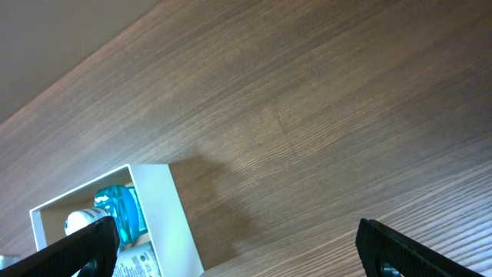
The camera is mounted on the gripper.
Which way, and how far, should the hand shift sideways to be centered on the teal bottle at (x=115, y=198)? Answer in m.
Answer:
The lateral move that lines the hand up with the teal bottle at (x=115, y=198) is 0.157 m left.
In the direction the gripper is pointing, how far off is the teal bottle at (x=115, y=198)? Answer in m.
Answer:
Depth-wise, along the approach, the teal bottle at (x=115, y=198) lies in front of the fingers by 0.172 m.
